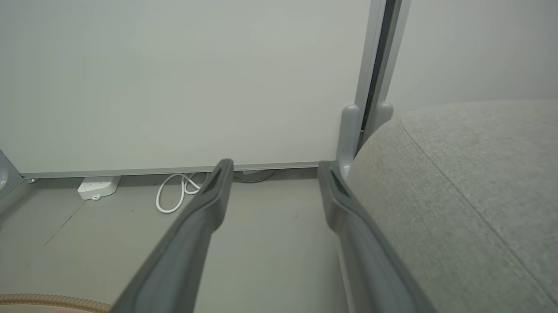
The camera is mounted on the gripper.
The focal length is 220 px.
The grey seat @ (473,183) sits 0.143m from the camera.
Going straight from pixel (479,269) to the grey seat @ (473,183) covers 0.057m.
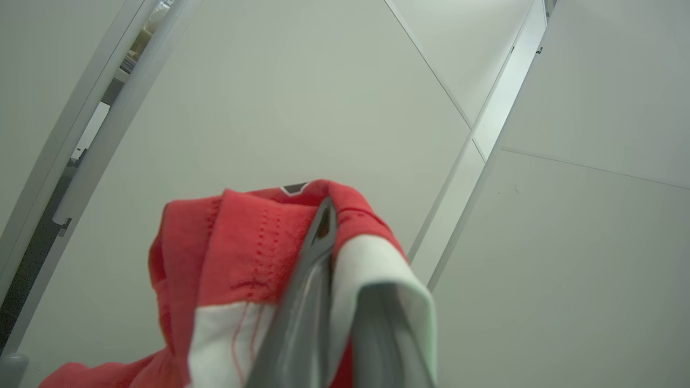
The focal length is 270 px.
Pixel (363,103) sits 0.731m from the camera.
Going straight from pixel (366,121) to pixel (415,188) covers 0.406m.
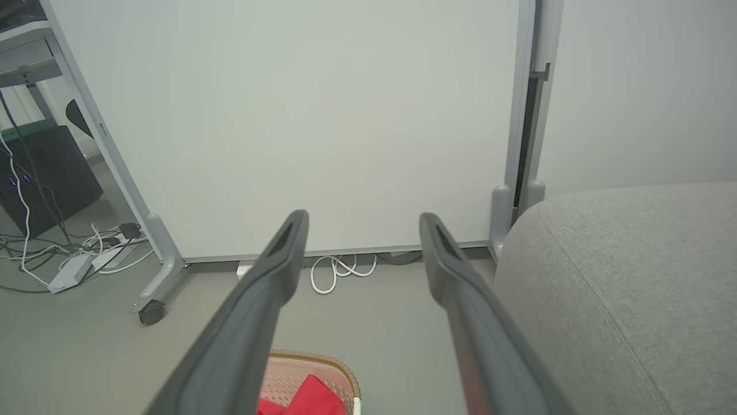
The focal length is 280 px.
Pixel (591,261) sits 0.291m from the camera.
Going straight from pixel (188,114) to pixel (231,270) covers 0.501m.
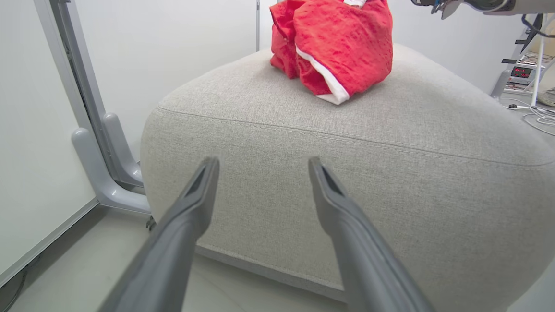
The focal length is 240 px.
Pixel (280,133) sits 0.272m from the camera.
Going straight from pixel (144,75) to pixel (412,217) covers 0.670m.
